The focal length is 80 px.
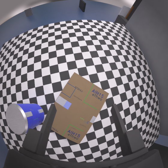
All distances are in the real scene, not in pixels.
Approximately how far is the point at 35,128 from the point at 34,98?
108 millimetres

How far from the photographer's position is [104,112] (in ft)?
0.789

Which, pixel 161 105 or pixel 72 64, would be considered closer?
pixel 72 64

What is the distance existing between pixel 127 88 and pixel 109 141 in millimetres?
224

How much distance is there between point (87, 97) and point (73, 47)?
206 mm

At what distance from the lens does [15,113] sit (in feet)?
0.341

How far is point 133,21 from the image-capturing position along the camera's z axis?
0.328m

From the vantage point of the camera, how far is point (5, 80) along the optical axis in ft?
0.678

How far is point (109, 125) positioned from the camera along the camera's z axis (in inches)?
9.14

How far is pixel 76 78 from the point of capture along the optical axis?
240 millimetres

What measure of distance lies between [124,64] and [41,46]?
382 millimetres

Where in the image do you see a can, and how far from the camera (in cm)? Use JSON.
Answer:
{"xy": [24, 117], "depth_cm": 10.7}

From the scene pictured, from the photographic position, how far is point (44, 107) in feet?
0.712

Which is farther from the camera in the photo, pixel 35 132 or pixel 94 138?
pixel 94 138

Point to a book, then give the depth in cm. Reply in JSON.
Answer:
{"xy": [77, 108], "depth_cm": 22.0}

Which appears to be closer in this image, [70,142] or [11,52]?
[70,142]

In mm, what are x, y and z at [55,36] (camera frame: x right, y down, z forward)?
(-132, -222, 285)

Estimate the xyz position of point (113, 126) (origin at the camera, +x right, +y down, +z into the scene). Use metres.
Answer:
(0.109, 0.156, 0.233)

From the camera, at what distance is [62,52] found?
26.8 centimetres
